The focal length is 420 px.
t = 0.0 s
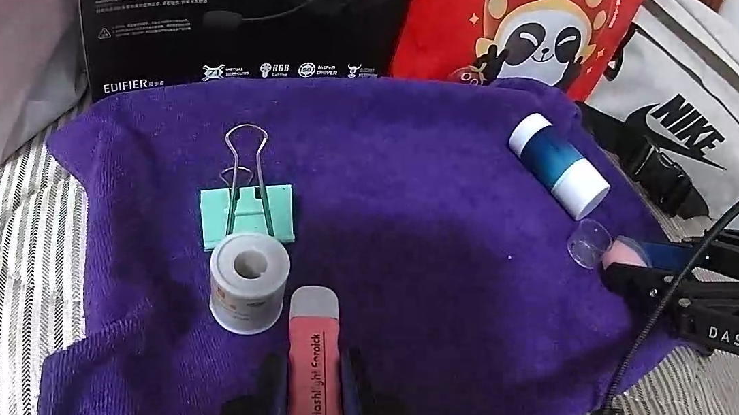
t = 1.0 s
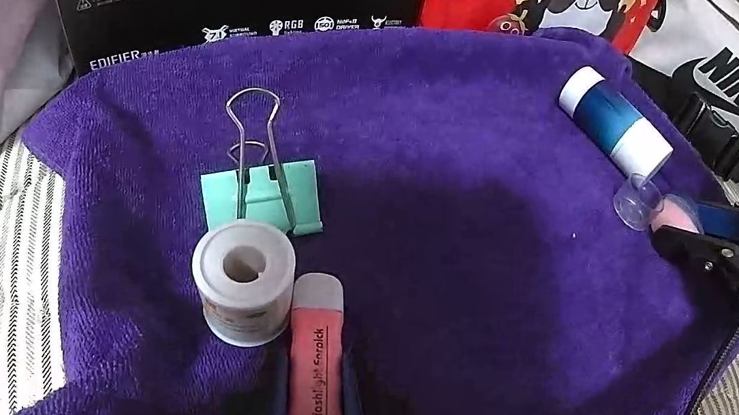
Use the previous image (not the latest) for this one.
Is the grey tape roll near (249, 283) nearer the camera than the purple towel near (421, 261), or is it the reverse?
the grey tape roll
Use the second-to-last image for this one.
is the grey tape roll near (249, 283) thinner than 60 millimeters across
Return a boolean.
true
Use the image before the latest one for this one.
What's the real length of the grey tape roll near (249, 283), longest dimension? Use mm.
40 millimeters
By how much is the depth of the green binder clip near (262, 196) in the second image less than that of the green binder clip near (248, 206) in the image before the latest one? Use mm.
36 millimeters
